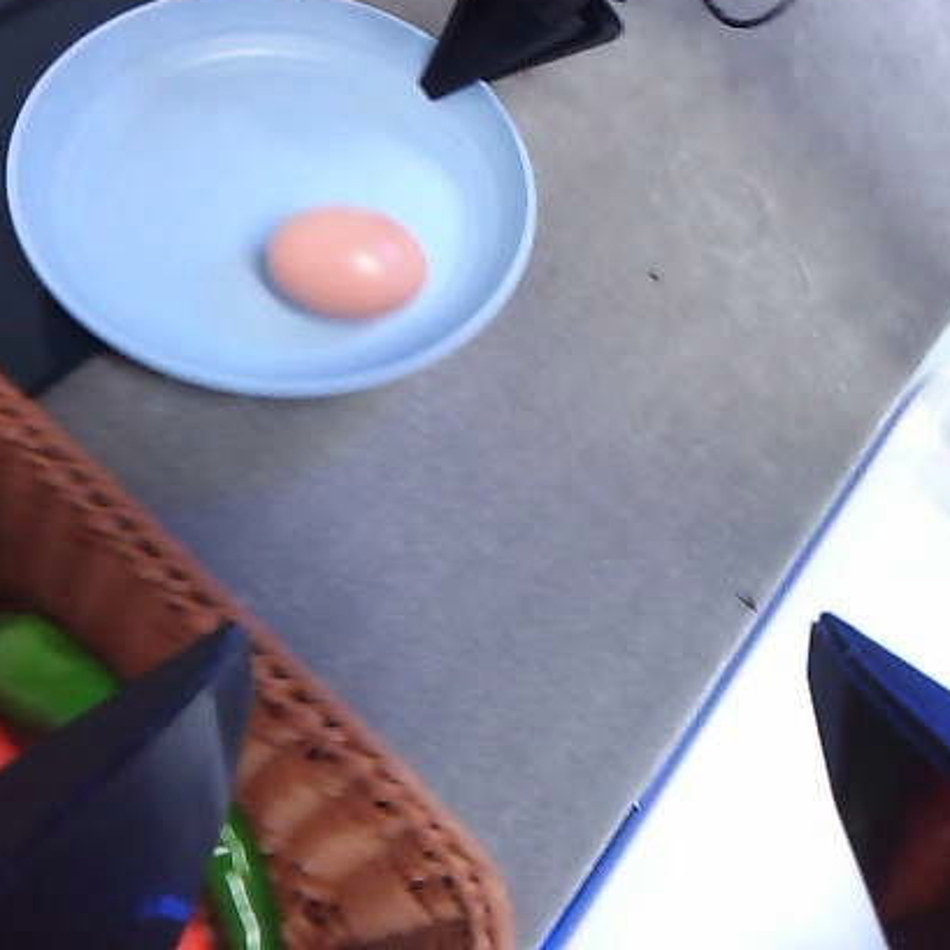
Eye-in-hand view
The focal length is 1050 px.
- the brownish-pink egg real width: 6.7 cm.
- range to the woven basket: 34.9 cm.
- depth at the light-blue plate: 47.6 cm.
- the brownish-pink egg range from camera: 43.7 cm.
